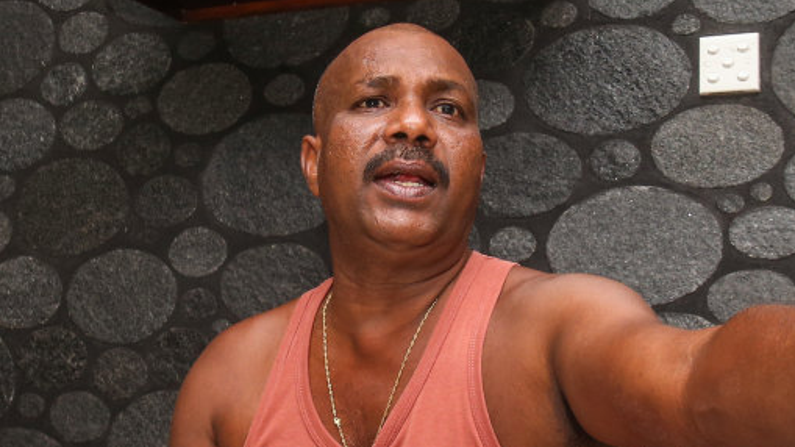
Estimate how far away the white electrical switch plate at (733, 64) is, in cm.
179.2
